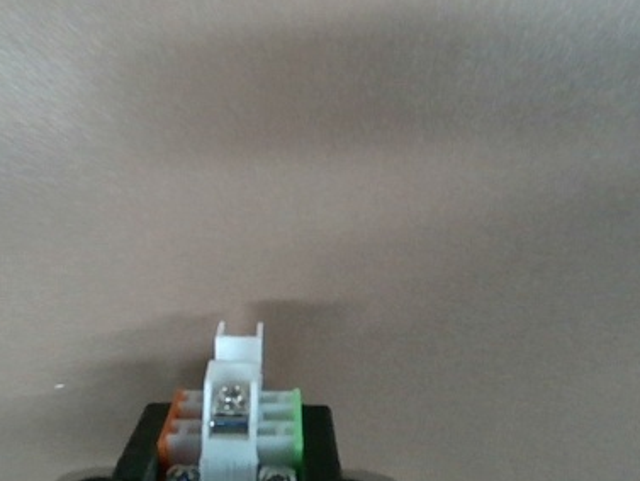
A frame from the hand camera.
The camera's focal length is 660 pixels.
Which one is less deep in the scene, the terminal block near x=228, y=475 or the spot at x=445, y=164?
the terminal block near x=228, y=475
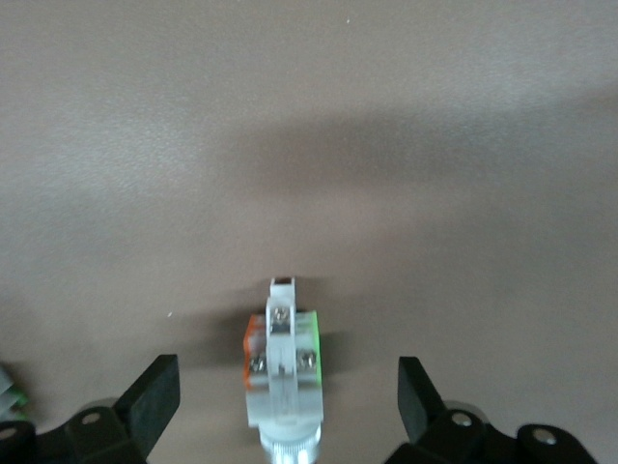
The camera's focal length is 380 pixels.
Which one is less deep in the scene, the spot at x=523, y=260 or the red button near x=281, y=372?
the red button near x=281, y=372
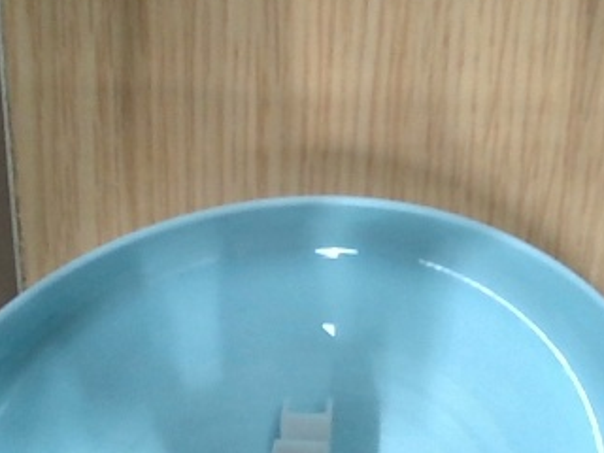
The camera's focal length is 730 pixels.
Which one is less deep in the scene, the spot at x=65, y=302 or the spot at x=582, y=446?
the spot at x=65, y=302
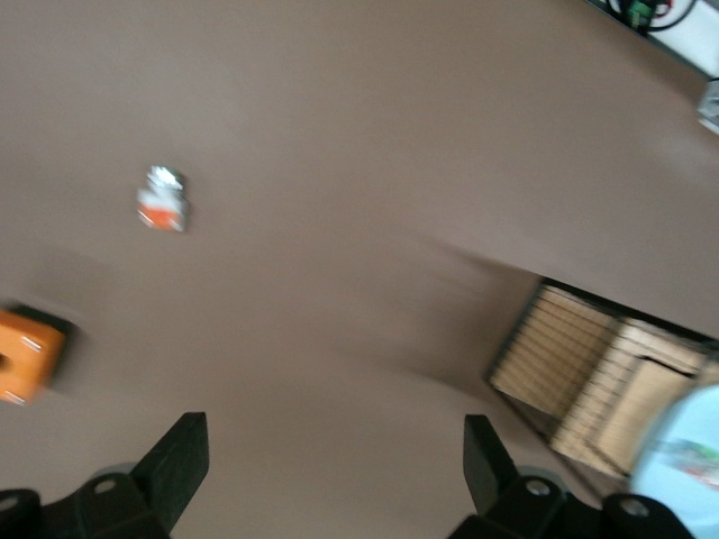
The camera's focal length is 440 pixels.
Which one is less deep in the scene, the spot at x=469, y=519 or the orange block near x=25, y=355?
the spot at x=469, y=519
